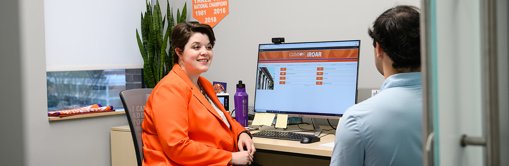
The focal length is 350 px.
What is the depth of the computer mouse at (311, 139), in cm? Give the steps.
Endpoints: (300, 139), (320, 139)
Actual size ≈ 9.9 cm
Size in pixels = 320 − 300 = 20 px
Depth = focal length × actual size ÷ size in pixels = 350 × 9.9 ÷ 20 = 173.2 cm
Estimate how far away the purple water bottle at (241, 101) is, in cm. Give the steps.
Endpoints: (241, 80), (242, 126)
Actual size ≈ 28.3 cm
Size in pixels = √((242 − 241)² + (126 − 80)²) = 46 px
Depth = focal length × actual size ÷ size in pixels = 350 × 28.3 ÷ 46 = 215.3 cm
